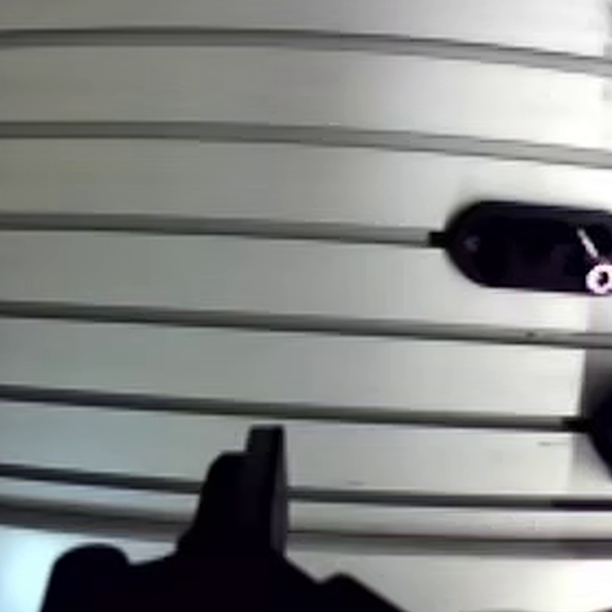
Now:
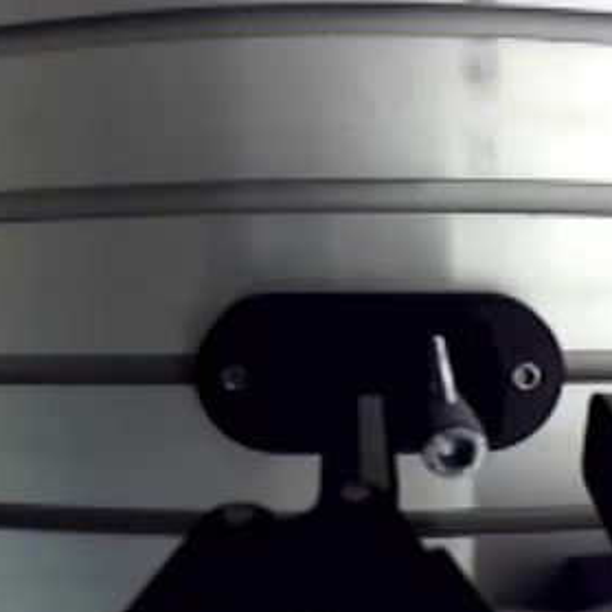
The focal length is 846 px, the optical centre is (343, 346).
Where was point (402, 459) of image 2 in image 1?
[551, 299]
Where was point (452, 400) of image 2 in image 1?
[596, 256]
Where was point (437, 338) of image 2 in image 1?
[580, 230]
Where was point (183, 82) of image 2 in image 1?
[454, 81]
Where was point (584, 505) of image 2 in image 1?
out of view
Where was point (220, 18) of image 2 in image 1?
[474, 48]
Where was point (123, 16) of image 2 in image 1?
[420, 38]
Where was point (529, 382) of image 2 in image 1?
out of view
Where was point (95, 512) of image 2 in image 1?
[366, 324]
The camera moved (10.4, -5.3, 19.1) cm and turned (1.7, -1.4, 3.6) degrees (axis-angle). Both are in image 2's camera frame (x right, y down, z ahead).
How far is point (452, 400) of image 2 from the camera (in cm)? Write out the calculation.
In image 1: (596, 256)
Lens distortion: too large to triangulate
Estimated depth ≈ 20.2 cm
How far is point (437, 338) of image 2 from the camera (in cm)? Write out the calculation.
In image 1: (580, 230)
Lens distortion: too large to triangulate
Estimated depth ≈ 23.2 cm
